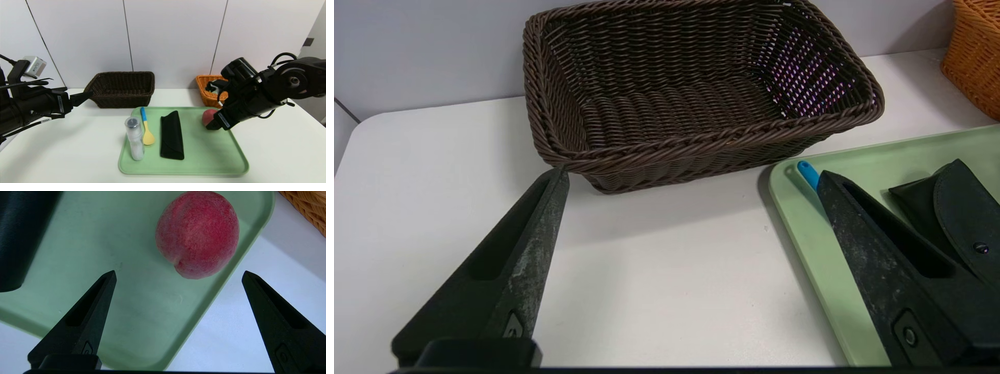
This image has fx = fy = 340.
Operator: Please verify whether the lens is less than 56 cm from the spot at (x=651, y=351). (Y/N)
Robot: Y.
Operator: When you look at this picture and think about how far things are from the camera, which would you say is nearer, the spot at (x=724, y=185) or the dark brown basket at (x=699, y=140)?
Robot: The dark brown basket at (x=699, y=140).
Operator: What's the length of the vector from the tray at (x=802, y=208) to the dark brown basket at (x=699, y=140)?
Robot: Approximately 14.9 cm.
Operator: Need the closer of the tray at (x=802, y=208) and the spot at (x=676, y=357) to the camera.
Robot: The spot at (x=676, y=357).
Operator: If you stretched a string from the spot at (x=821, y=32) straight to the spot at (x=754, y=77), how long would it be?
Robot: Approximately 10.0 cm.
Operator: Give me the range from the camera to the spot at (x=351, y=234).
Robot: Approximately 30.7 cm.
